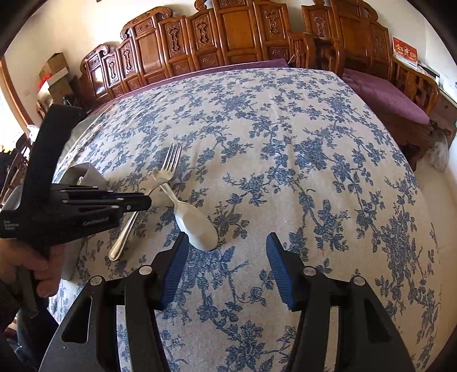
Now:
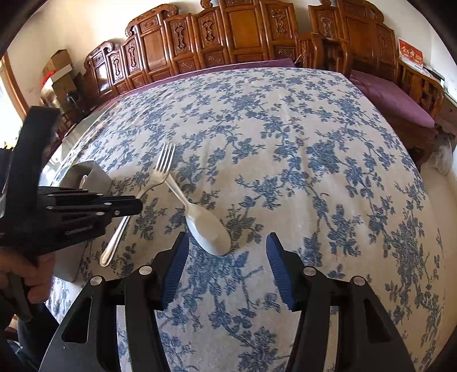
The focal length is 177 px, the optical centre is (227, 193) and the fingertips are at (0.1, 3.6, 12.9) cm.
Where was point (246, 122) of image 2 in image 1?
[235, 122]
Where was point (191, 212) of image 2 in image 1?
[180, 209]
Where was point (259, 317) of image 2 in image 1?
[245, 311]
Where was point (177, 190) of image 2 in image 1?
[167, 189]
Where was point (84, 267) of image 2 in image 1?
[80, 265]
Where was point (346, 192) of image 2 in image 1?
[334, 188]
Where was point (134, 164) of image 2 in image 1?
[127, 165]
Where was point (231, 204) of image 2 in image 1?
[218, 201]
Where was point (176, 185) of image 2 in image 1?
[167, 184]
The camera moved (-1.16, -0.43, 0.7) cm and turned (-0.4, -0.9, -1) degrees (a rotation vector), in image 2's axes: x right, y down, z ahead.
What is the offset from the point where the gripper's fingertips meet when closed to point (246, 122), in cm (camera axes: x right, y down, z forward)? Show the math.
In image 1: (235, 122)
Lens distortion: small
Without the rotation = (235, 122) rotated by (0.4, 0.9, 1) degrees = (239, 121)
Shift in x = 239 - 246 = -7 px, too small to triangulate
Depth by eye ≈ 29.0 cm
Right of the camera ≈ 3.3 cm
Down from the camera ≈ -12.4 cm
From the fingertips = (right, down, depth) - fingertips = (3.3, -12.4, 29.0) - (0.1, 3.6, 12.9) = (3.2, -16.0, 16.1) cm
Would the fingertips close on that exact spot? no
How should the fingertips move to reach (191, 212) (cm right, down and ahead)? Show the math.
In image 1: (180, 209)
Lens distortion: small
Without the rotation = (180, 209) rotated by (0.4, 0.9, 1) degrees = (183, 207)
Shift in x = 183 - 191 = -8 px, too small to triangulate
Depth by eye ≈ 18.2 cm
Right of the camera = (x - centre x) · depth / focal length = (191 - 227) · 18.2 / 177 = -3.7 cm
Down from the camera = (y - centre y) · depth / focal length = (212 - 193) · 18.2 / 177 = 2.0 cm
From the fingertips = (right, down, depth) - fingertips = (-3.7, 2.0, 18.2) - (0.1, 3.6, 12.9) = (-3.8, -1.6, 5.3) cm
Would the fingertips close on that exact spot? no
